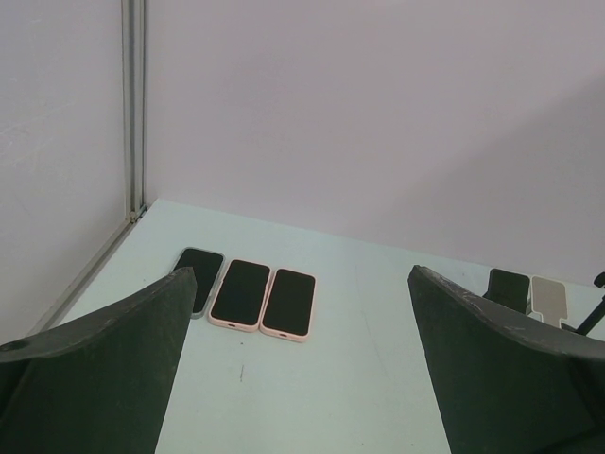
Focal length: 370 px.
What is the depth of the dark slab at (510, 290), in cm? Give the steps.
True span ≈ 6.8 cm
Opposite edges: (488, 285), (527, 295)
Span in the image = √((527 − 488)² + (295 − 285)²) = 40 px
Distance from the camera = focal length × true span ÷ span in the image = 370 × 6.8 ÷ 40 = 62.9 cm
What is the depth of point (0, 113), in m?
0.38
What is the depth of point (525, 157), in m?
0.71
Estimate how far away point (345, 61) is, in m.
0.62
